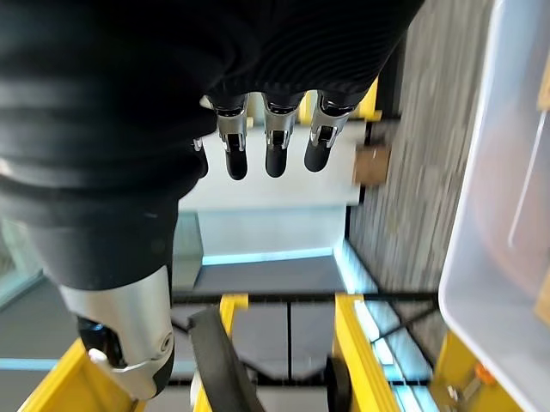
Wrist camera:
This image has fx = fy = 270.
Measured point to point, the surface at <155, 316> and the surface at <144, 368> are 17 mm apart.
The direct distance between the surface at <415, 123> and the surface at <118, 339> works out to 1398 mm.
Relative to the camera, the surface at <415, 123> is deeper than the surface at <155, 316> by 1115 mm.
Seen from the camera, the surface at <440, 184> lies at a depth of 1081 mm.
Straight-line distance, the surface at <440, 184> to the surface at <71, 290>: 1277 mm.
